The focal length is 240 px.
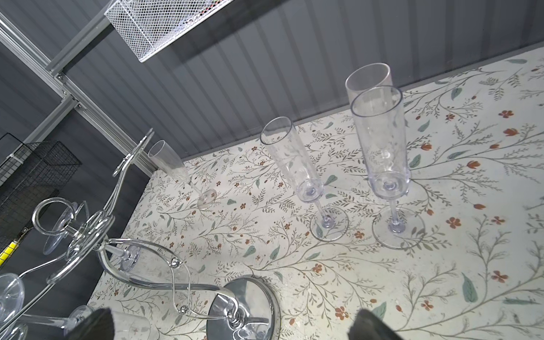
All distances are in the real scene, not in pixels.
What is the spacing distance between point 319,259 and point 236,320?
0.585 ft

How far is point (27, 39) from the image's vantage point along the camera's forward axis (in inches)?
25.41

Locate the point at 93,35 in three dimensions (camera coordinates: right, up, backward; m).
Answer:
(-0.475, 0.336, -0.596)

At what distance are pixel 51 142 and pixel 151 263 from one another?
18.91 inches

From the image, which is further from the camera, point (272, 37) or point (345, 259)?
point (272, 37)

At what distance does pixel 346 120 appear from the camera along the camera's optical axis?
25.55 inches

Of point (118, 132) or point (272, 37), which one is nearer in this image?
point (272, 37)

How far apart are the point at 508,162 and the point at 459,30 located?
11.09 inches

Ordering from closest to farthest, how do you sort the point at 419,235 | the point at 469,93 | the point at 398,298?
1. the point at 398,298
2. the point at 419,235
3. the point at 469,93

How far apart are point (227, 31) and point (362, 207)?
0.479 meters

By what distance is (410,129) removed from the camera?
1.792 ft

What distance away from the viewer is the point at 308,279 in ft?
1.435

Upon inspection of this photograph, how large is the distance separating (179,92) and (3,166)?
0.516 metres

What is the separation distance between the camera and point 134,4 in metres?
0.450

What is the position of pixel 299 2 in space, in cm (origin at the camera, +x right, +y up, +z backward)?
(5.1, 32.5, -54.3)

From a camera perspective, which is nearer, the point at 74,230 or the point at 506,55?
the point at 74,230

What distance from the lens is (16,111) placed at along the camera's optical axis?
0.612 m

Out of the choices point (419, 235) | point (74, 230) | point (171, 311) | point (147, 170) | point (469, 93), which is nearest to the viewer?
point (74, 230)

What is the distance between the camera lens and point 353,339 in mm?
97

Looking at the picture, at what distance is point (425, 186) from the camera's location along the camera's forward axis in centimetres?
45.9

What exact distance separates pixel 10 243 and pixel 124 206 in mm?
402

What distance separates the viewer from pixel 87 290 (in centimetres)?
69.2

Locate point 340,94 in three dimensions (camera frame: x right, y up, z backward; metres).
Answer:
(0.171, 0.183, -0.694)
